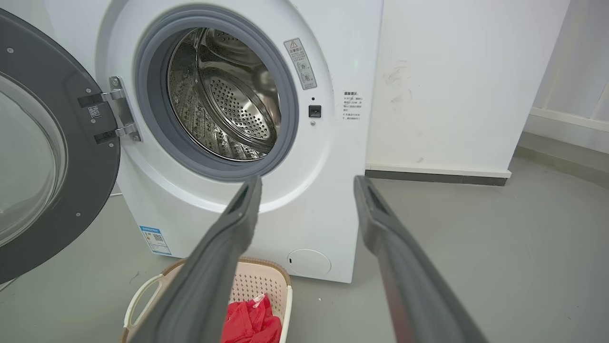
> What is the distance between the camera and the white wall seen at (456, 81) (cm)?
Around 87 cm.
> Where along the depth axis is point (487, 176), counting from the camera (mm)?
Around 1021 mm.
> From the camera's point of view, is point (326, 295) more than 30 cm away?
Yes.
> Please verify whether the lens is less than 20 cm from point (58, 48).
No.
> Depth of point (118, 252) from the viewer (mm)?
Around 791 mm.
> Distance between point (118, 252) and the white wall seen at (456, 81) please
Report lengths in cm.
Around 136 cm.
